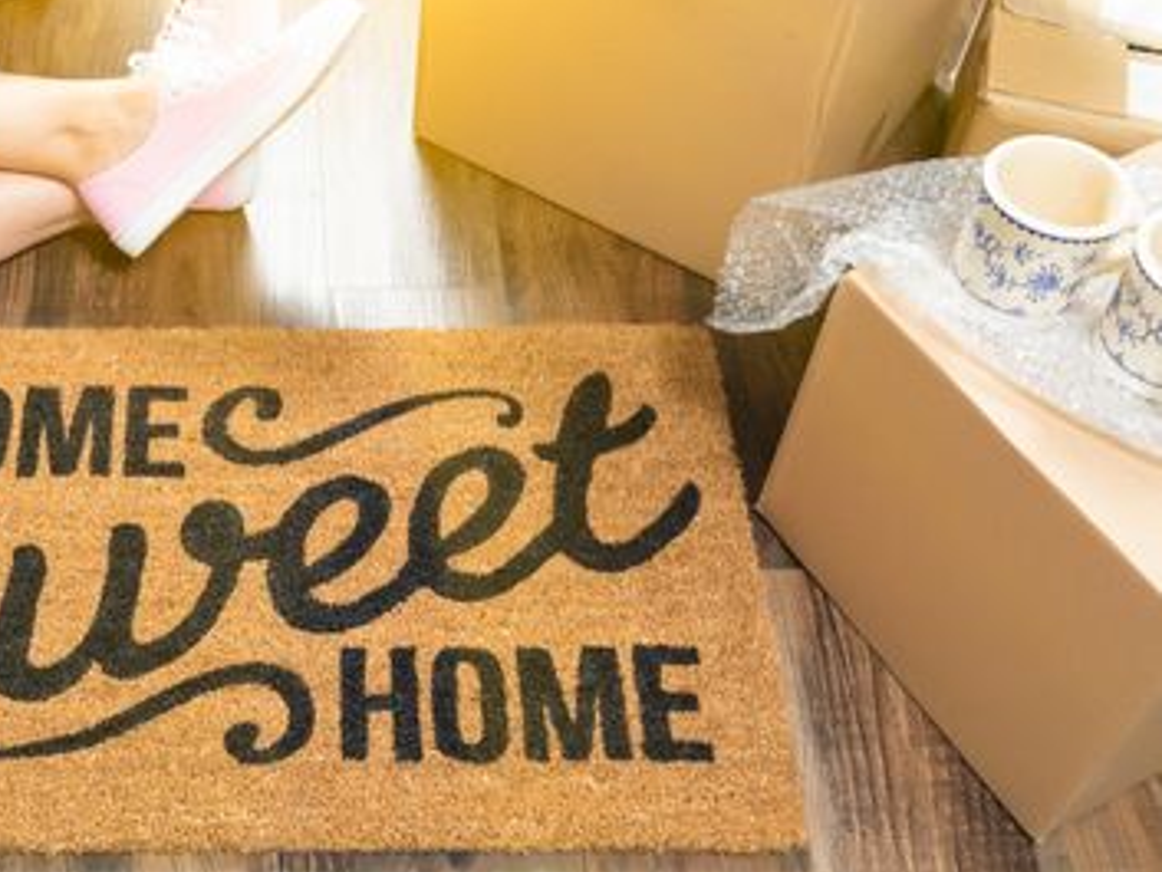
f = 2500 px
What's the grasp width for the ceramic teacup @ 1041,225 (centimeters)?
10 cm
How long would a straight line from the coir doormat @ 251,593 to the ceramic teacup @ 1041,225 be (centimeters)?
58 cm
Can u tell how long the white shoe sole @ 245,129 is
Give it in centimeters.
25 cm
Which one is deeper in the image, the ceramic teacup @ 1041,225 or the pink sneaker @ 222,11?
The pink sneaker
